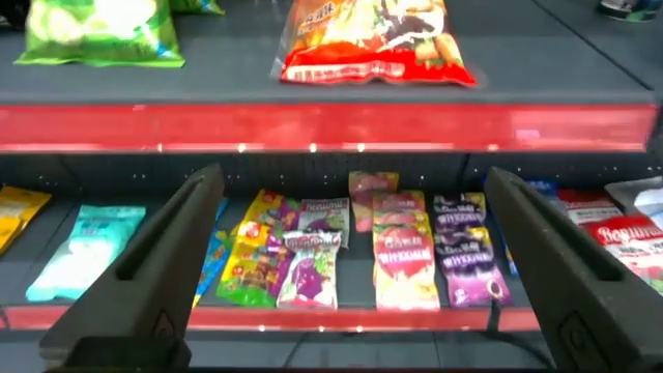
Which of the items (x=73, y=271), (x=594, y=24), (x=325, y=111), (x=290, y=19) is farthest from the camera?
(x=73, y=271)

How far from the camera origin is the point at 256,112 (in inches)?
11.39

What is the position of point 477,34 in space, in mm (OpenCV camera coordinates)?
(166, -185, 389)

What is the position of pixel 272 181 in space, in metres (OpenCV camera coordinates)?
(-0.127, -0.031, 0.741)

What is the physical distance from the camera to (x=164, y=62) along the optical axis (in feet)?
1.099

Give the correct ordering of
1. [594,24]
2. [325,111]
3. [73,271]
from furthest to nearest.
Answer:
[73,271], [594,24], [325,111]

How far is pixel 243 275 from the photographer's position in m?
0.602

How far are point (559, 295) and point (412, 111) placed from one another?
8.81 inches

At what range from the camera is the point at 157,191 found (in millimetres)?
722

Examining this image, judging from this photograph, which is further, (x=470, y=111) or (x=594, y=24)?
(x=594, y=24)

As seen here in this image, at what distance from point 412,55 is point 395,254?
400mm

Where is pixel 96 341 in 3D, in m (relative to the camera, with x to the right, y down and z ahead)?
(-0.045, 0.027, 0.065)

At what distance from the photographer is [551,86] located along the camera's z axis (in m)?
0.308

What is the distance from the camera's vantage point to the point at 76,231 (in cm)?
65.3

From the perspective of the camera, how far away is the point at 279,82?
12.12 inches

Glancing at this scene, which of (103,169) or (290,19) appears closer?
(290,19)

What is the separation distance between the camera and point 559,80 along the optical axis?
0.316 metres

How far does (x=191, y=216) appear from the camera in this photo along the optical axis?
0.320ft

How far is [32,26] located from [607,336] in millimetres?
455

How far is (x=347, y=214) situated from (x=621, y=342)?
633 mm

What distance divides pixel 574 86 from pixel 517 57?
66mm

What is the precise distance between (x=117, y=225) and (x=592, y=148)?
753mm

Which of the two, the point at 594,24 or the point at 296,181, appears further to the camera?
the point at 296,181
